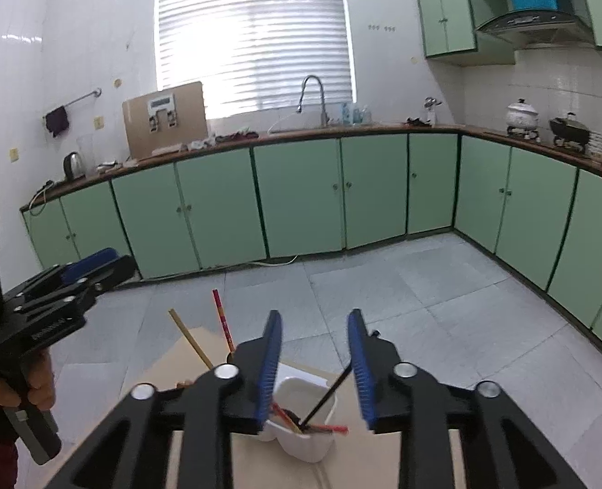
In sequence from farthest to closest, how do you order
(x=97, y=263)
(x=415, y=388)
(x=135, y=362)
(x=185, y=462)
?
(x=135, y=362) > (x=97, y=263) > (x=415, y=388) > (x=185, y=462)

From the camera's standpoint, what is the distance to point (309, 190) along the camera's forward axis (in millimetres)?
1586

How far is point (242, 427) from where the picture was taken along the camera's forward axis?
0.069m

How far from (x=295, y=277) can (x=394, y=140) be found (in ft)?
3.319

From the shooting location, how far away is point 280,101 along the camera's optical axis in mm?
1855

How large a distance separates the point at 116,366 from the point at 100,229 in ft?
2.830

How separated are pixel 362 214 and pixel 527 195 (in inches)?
39.83

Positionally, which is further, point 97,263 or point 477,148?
point 477,148

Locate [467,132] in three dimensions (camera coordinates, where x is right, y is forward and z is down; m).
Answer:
(1.087, 1.523, -0.744)

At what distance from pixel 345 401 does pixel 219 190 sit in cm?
135.3

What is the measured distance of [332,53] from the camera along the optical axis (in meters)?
1.752

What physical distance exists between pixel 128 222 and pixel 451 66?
2.813 metres

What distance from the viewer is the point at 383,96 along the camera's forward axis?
194.5 cm

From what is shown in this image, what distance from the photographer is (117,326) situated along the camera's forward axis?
1.332 m

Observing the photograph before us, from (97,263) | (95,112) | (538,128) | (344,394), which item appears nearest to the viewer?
(97,263)

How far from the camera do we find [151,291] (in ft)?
5.315

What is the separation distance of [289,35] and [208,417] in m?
2.224

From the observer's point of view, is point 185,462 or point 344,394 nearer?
point 185,462

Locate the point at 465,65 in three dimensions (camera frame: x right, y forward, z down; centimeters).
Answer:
(143.5, 181.6, -159.6)

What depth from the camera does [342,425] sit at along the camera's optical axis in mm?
354

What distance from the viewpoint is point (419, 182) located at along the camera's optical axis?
1720 mm

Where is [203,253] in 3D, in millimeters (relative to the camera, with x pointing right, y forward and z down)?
(-597, 1656, 52)
